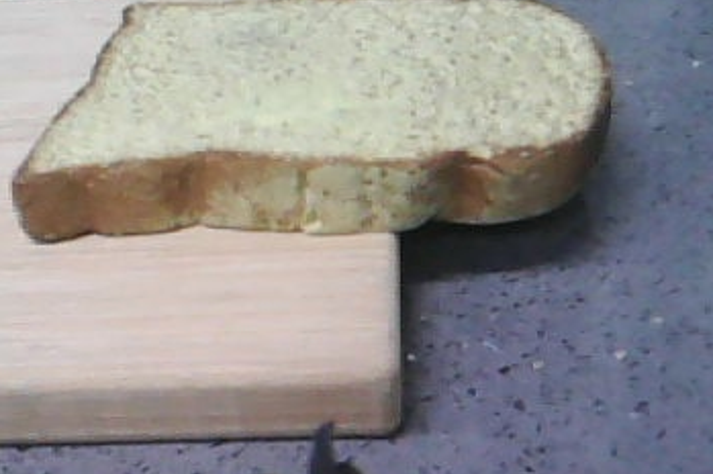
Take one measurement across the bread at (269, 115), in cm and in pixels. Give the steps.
Actual span ≈ 14.1 cm
Endpoints: (54, 121), (607, 106)
Span in the image = √((607 − 54)² + (121 − 106)²) = 553 px
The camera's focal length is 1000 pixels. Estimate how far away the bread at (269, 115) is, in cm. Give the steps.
Distance = focal length × actual span ÷ span in the image = 1000 × 14.1 ÷ 553 = 25.5 cm
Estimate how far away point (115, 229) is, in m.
0.25
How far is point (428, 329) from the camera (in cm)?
23.2
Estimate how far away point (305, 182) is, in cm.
23.6
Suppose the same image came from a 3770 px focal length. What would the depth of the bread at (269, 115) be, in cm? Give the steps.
Distance = focal length × actual span ÷ span in the image = 3770 × 14.1 ÷ 553 = 96.1 cm
